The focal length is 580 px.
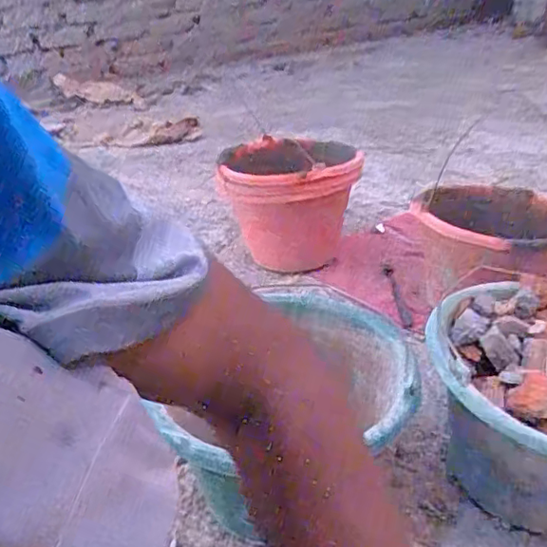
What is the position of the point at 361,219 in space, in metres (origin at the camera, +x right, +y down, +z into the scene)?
(0.180, -0.110, 1.193)

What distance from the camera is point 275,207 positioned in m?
0.90

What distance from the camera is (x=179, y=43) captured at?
71.62 inches

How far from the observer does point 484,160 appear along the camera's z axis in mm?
1452

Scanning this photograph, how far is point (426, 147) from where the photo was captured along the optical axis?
148.5 centimetres

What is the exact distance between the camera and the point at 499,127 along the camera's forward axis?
1416mm

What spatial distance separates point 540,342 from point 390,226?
566 mm

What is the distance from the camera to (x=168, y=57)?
177.4 centimetres

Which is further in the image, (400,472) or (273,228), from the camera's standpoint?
(273,228)

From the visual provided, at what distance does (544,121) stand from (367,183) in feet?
1.65

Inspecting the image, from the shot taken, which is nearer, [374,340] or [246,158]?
[374,340]

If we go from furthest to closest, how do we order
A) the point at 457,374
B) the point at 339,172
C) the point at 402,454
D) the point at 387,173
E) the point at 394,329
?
the point at 387,173 > the point at 339,172 > the point at 402,454 > the point at 394,329 > the point at 457,374

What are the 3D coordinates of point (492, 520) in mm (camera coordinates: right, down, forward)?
(220, 248, 586)

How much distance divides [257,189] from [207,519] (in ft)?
1.57

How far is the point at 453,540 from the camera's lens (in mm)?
581

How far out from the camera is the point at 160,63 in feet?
5.86

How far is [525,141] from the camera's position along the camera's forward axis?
141.2 centimetres

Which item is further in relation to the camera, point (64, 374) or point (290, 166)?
point (290, 166)

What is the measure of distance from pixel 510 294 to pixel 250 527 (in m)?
0.37

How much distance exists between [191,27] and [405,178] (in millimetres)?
836

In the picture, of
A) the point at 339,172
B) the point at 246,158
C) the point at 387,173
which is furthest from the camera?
the point at 387,173

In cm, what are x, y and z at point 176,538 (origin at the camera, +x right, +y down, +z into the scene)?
(-9.9, 26.9, 59.2)

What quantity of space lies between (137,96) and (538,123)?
1.09 metres
